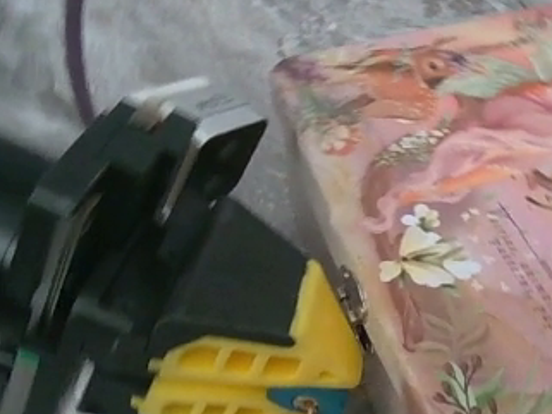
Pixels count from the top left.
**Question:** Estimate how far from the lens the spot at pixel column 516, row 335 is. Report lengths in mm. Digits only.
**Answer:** 189

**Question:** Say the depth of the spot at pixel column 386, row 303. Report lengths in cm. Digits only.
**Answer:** 20

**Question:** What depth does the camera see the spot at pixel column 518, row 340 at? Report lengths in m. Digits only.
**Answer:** 0.19

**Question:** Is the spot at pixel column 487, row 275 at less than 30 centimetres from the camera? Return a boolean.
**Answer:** true

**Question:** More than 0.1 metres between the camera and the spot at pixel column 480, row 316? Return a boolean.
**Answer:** true

